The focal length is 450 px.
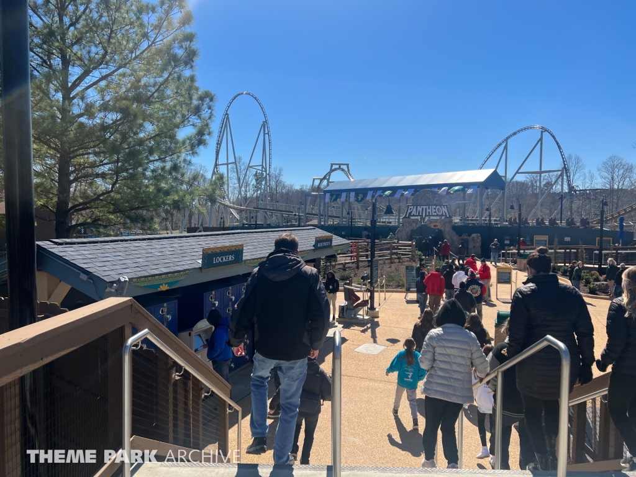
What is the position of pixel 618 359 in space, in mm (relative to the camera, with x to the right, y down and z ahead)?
(1987, 802, 2955)

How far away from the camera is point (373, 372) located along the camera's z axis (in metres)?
7.71

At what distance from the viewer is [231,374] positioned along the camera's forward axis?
7820mm

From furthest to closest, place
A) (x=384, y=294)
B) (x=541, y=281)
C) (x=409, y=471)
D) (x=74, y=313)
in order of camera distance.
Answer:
1. (x=384, y=294)
2. (x=541, y=281)
3. (x=409, y=471)
4. (x=74, y=313)

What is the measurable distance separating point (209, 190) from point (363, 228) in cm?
2535

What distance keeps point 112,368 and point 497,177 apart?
1310 inches

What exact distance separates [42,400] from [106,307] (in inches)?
22.7

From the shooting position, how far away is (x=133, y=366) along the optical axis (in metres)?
3.01

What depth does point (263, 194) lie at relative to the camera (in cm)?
5488

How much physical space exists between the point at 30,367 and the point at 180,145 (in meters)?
11.0

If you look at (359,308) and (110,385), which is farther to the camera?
(359,308)

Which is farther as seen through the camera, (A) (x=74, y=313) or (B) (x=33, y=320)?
(B) (x=33, y=320)

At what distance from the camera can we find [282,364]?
3.05 m

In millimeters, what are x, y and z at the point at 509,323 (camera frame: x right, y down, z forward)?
(1418, 632, 3312)

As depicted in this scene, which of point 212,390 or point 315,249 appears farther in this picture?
point 315,249

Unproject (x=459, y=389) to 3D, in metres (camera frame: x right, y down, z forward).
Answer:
(1.15, 1.23, 3.63)

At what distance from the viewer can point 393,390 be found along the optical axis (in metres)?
6.94

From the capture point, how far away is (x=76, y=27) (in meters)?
10.4

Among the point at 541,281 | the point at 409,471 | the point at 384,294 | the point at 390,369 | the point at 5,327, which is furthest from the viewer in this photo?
the point at 384,294

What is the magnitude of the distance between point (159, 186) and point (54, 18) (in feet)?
14.8

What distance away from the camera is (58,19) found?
34.9 ft

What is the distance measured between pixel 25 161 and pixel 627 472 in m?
4.17

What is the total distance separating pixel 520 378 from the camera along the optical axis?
3.23m
